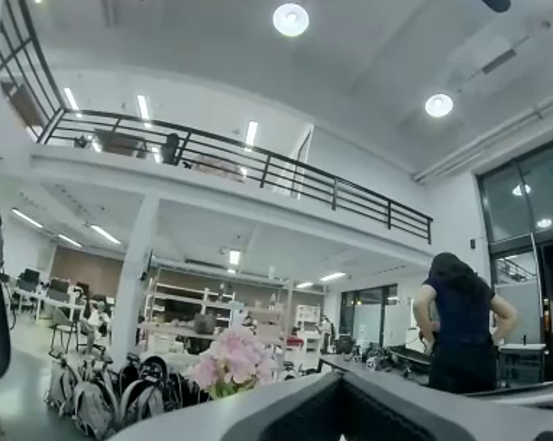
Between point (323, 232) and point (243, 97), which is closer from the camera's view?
point (323, 232)

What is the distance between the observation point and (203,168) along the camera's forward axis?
3506 mm

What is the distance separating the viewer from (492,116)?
2.995 metres

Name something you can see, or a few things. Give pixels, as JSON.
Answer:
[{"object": "flowers", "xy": [229, 360]}]

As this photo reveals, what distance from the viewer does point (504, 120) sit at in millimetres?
2736

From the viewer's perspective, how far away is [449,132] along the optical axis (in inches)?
160.17

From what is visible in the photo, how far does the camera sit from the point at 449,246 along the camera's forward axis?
352.4cm

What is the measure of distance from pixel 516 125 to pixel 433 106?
1672 millimetres

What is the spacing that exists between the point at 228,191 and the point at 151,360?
2248 mm

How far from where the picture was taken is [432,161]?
4440mm

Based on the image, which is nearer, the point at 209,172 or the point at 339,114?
the point at 209,172

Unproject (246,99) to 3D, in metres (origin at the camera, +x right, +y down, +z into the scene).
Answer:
(-0.637, -2.327, 4.192)

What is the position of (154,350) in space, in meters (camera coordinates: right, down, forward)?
(-1.747, 1.628, 2.567)

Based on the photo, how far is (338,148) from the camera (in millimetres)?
4353

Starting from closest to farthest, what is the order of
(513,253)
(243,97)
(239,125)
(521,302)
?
(521,302) → (513,253) → (243,97) → (239,125)

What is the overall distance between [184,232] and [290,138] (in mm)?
3400

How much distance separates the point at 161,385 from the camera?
5.028ft

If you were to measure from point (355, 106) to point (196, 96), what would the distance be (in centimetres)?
362.2
